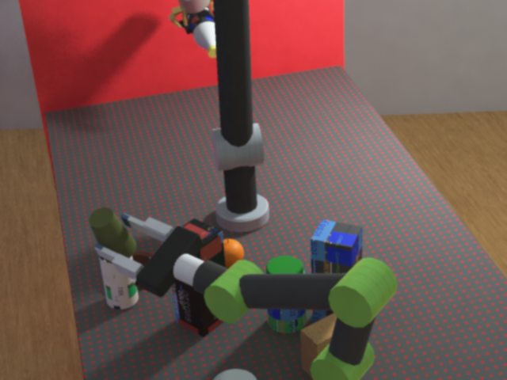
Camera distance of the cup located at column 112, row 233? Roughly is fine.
~170 centimeters

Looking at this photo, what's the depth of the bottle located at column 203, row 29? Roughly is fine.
~237 centimeters

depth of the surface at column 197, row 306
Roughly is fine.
~179 centimeters

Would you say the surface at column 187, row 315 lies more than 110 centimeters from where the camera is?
yes

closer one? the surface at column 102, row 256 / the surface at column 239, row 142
the surface at column 102, row 256

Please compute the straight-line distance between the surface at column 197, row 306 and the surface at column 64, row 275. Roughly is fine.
~179 centimeters

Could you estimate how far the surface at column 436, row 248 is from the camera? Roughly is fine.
~202 centimeters

